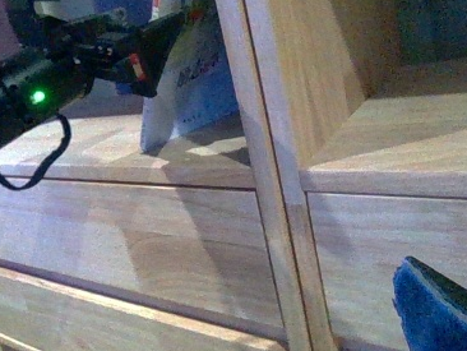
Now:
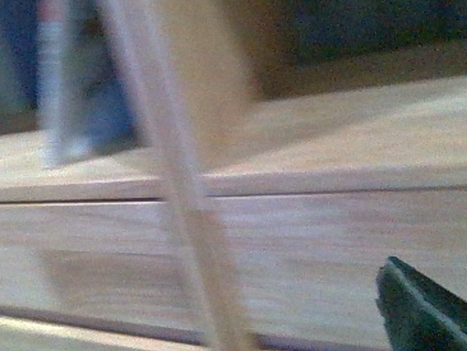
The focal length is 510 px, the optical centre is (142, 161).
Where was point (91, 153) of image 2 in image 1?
[184, 139]
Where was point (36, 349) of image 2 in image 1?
[114, 325]
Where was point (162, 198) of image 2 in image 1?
[256, 189]
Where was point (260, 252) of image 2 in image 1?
[355, 253]
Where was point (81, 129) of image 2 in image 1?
[175, 115]
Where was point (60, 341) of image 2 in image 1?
[138, 320]
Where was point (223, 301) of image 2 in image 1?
[310, 300]
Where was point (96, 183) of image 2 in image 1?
[189, 169]
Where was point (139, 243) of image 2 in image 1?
[227, 232]
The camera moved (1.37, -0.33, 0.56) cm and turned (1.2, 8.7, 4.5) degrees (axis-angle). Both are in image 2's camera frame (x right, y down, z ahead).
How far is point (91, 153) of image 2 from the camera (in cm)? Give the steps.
Same point in image 1: (184, 139)
Lens distortion: small
Corrected for the turn = (184, 139) rotated by (-1.2, -8.7, -4.5) degrees = (105, 150)
Shift in x = 105 - 91 = 14 px
Pixels from centre = 105 - 142 = -37 px
Depth = (focal length * move right - pixels from centre * move ahead) / shift = (510 * 1.37 - (-37) * 0.56) / 14 = (698.7 - (-20.72)) / 14 = 719.42 / 14 = 51.4 cm
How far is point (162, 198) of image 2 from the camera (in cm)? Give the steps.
Same point in image 1: (256, 189)
Lens distortion: small
Corrected for the turn = (256, 189) rotated by (-1.2, -8.7, -4.5) degrees = (179, 193)
Shift in x = 179 - 162 = 17 px
Pixels from centre = 179 - 142 = 37 px
Depth = (focal length * move right - pixels from centre * move ahead) / shift = (510 * 1.37 - 37 * 0.56) / 17 = (698.7 - 20.72) / 17 = 677.98 / 17 = 39.9 cm
